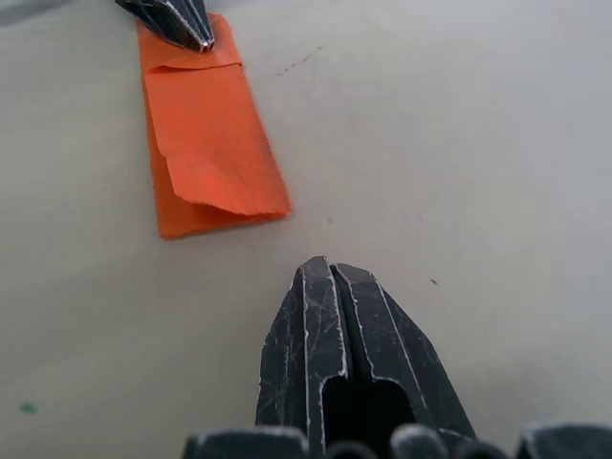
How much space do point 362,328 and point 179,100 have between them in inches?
4.69

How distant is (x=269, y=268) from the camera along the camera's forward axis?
11.5 cm

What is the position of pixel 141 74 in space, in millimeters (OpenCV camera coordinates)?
(-70, -64, 156)

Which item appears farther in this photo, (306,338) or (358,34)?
(358,34)

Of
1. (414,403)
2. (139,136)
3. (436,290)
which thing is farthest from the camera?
(139,136)

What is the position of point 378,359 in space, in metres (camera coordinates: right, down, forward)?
(0.012, 0.021, 0.060)

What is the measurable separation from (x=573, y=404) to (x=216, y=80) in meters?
0.155

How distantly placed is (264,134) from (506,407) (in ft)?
0.366

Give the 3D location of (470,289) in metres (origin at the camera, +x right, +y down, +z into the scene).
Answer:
(0.046, 0.017, 0.105)

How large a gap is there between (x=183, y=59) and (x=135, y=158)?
5.1cm

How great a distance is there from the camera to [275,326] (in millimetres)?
70

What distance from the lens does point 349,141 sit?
0.456 feet

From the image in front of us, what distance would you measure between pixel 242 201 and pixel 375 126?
61 millimetres

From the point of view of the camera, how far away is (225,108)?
0.144m

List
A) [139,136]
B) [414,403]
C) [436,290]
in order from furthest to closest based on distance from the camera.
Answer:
1. [139,136]
2. [436,290]
3. [414,403]

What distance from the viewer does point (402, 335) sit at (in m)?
0.066

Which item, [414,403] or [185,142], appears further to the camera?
[185,142]

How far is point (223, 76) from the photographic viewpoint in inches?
6.00

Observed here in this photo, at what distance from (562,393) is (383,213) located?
64mm

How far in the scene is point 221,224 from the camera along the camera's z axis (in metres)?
0.119

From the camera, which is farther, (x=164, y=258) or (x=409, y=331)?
(x=164, y=258)

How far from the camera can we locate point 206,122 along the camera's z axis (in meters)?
0.140

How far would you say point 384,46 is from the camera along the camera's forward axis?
0.161 metres
